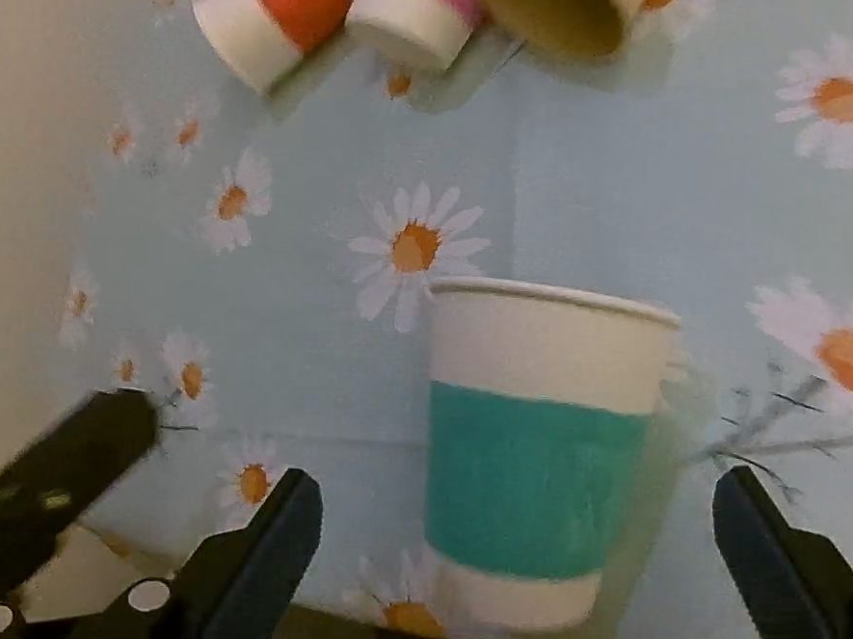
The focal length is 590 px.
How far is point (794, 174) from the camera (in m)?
0.191
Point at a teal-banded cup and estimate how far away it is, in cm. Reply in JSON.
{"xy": [544, 378], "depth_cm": 14.0}
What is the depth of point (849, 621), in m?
0.068
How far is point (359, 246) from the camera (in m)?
0.258
